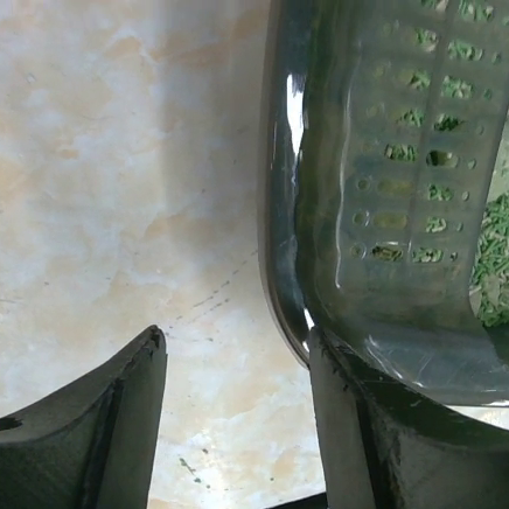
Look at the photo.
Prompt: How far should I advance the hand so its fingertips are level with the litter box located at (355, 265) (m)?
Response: 0.01 meters

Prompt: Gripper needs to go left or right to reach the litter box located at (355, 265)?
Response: right

